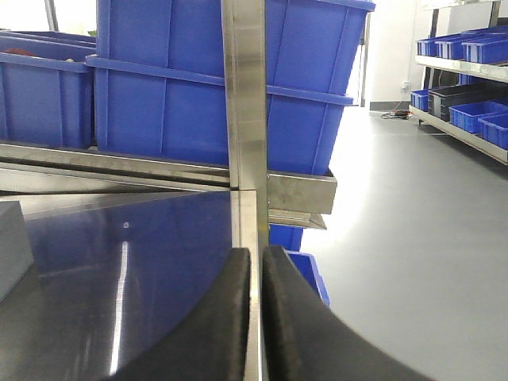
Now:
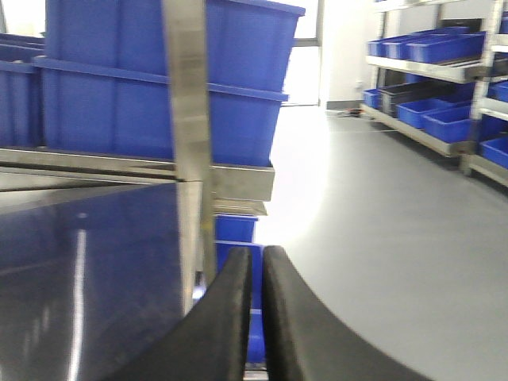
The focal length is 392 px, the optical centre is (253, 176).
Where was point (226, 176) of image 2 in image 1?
[282, 185]
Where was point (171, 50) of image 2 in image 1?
[229, 49]
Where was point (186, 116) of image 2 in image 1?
[242, 120]
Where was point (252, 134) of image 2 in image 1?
[310, 140]
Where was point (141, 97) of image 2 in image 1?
[194, 98]
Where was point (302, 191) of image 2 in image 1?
[346, 196]
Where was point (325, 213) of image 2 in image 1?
[371, 221]
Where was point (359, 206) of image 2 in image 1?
[408, 214]
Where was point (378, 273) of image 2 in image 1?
[429, 288]
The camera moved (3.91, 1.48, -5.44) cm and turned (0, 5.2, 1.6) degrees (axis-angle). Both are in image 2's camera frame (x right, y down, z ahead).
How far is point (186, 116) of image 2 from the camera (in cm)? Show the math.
In image 1: (242, 120)
Lens distortion: small
With the camera's turn undone = (242, 120) rotated by (0, -5.2, -1.6) degrees = (205, 120)
Shift in x = 205 − 186 = 19 px
Pixels from centre = 205 − 253 = -48 px
Depth = (focal length × move right − pixels from centre × move ahead) ÷ shift = (392 × 3.91 − (-48) × (-5.44)) ÷ 19 = (1532.72 − 261.12) ÷ 19 = 1271.6 ÷ 19 = 66.9 cm
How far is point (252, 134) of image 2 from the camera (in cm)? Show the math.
In image 1: (310, 140)
Lens distortion: small
With the camera's turn undone = (310, 140) rotated by (0, -5.2, -1.6) degrees = (273, 139)
Shift in x = 273 − 252 = 21 px
Pixels from centre = 273 − 253 = 20 px
Depth = (focal length × move right − pixels from centre × move ahead) ÷ shift = (392 × 3.91 − 20 × (-5.44)) ÷ 21 = (1532.72 − (-108.8)) ÷ 21 = 1641.52 ÷ 21 = 78.2 cm
